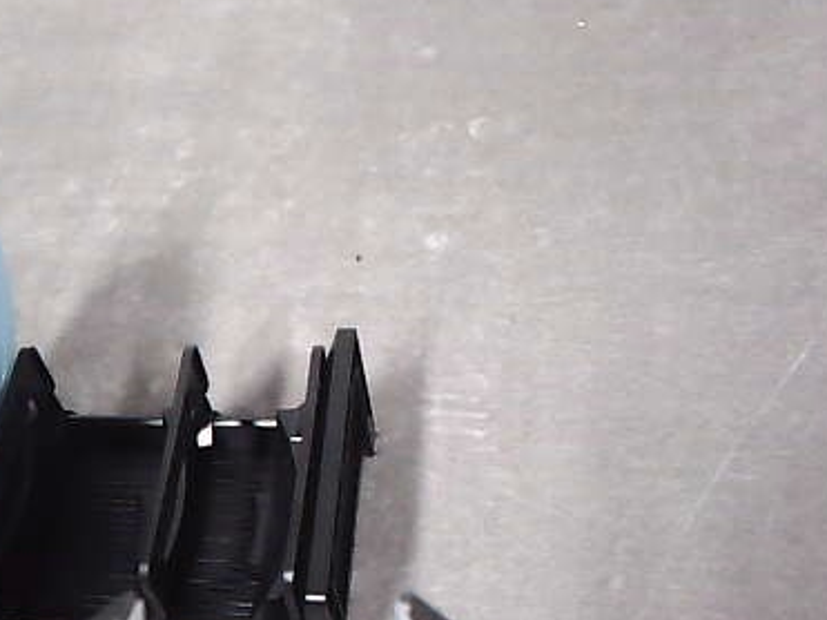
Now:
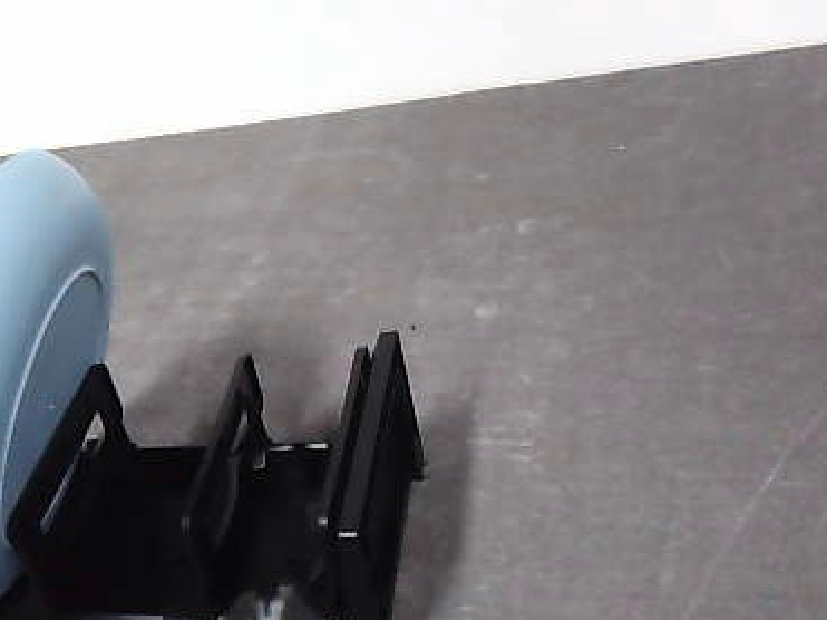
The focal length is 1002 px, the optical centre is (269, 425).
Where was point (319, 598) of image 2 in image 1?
[282, 619]
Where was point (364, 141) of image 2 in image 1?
out of view
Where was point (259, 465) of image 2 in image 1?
[205, 442]
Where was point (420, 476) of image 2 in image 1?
[371, 452]
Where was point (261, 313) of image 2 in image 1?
[192, 227]
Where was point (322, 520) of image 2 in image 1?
[287, 576]
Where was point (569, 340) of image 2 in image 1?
[523, 285]
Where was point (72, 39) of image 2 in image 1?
out of view
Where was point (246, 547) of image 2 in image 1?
[196, 537]
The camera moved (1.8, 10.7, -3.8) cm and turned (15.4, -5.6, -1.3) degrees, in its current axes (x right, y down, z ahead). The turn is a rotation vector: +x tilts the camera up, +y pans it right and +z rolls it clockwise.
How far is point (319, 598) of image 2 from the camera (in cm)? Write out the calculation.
In image 1: (282, 619)
Lens distortion: small
With the camera's turn undone = (282, 619) rotated by (-15.4, 5.6, 1.3) degrees = (379, 925)
Disparity in y = 925 - 598 = 327 px
Pixels from centre = 925 - 425 = 500 px
Depth = (focal length * move down - pixels from centre * move ahead) / disparity = (1002 * 10.7 - 500 * (-3.8)) / 327 = (10721.4 - (-1900)) / 327 = 12621.4 / 327 = 38.6 cm
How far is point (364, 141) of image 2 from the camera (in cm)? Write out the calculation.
In image 1: out of view, so can't triangulate
Estimated depth ~ 72.4 cm
